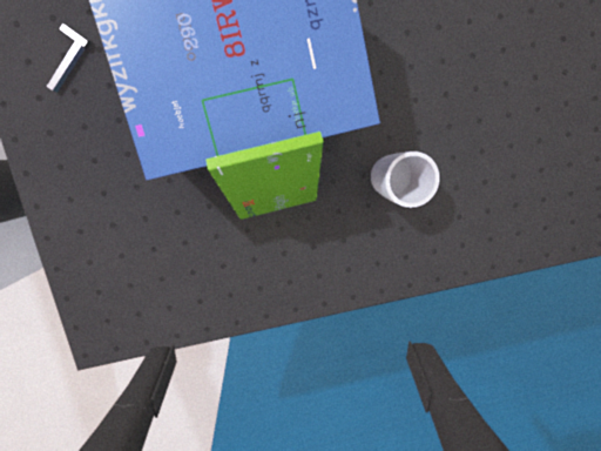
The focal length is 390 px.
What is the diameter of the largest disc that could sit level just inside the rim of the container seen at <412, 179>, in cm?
Approximately 3 cm.
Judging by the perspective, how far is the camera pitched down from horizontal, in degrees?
Approximately 78 degrees.
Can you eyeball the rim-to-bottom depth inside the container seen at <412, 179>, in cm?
Approximately 4 cm.
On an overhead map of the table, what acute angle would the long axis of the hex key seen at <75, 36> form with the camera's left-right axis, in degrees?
Approximately 54 degrees.
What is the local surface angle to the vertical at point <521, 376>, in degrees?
Approximately 0 degrees.
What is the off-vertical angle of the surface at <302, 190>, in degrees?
Approximately 24 degrees.
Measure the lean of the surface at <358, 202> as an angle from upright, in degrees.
Approximately 90 degrees.
